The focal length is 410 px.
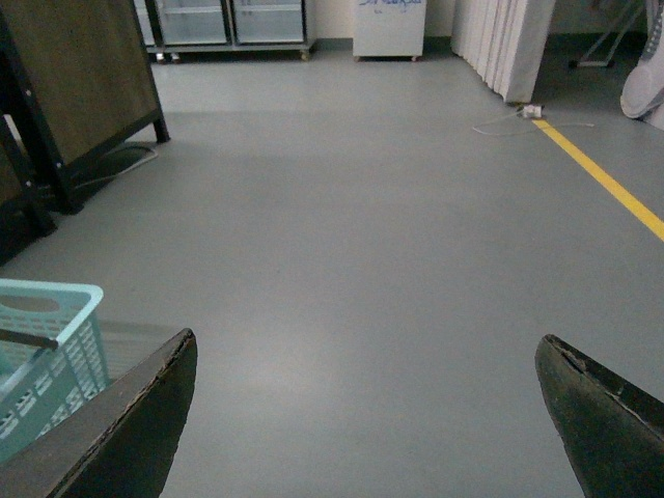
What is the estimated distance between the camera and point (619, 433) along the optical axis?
7.4 centimetres

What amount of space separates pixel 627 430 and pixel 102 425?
0.297 ft

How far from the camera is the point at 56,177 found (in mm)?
1217

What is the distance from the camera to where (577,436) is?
8.5 centimetres

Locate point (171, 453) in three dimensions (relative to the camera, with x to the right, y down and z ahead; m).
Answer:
(-0.034, 0.042, 0.087)

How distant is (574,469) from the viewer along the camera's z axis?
0.09 metres

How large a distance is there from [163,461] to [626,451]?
88 mm

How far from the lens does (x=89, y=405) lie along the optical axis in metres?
0.07

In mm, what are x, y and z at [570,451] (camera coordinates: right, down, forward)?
(51, 43, 88)

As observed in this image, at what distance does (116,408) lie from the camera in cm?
7.1

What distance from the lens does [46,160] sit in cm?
118.9

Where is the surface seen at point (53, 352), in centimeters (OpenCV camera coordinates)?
(-37.8, 13.3, 55.5)

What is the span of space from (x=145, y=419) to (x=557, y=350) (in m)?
0.09

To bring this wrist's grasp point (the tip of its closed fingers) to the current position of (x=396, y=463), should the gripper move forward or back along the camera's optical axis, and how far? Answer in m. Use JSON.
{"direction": "forward", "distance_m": 0.513}

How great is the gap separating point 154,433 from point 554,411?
0.279 ft

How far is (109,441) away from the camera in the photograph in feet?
0.22

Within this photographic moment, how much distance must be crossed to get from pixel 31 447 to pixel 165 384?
0.02 m

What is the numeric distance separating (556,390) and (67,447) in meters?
0.10

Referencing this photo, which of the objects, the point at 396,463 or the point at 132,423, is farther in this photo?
the point at 396,463

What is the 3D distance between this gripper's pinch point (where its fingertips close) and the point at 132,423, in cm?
5.2

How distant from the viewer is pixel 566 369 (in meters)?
0.09
